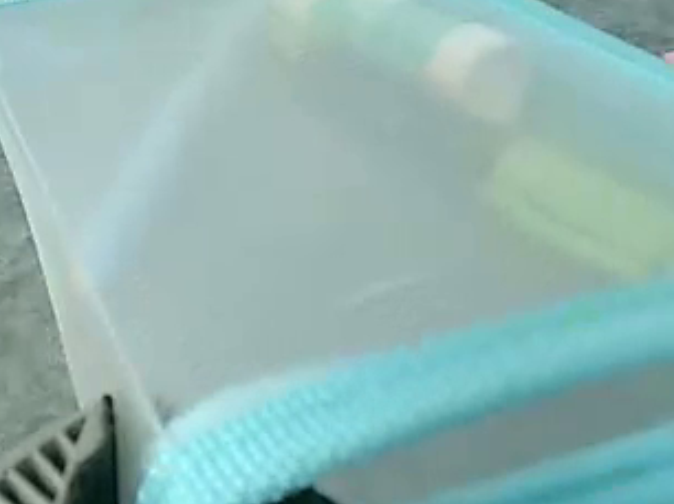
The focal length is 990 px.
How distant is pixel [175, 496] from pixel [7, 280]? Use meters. ~0.148 m
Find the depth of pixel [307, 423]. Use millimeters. It's 103 mm away.
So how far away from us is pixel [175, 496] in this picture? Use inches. About 3.9 in from the camera.
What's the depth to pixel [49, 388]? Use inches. I'd say 8.4 in.
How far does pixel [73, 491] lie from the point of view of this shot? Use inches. Depth: 4.2 in.
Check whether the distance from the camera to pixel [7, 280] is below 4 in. No.
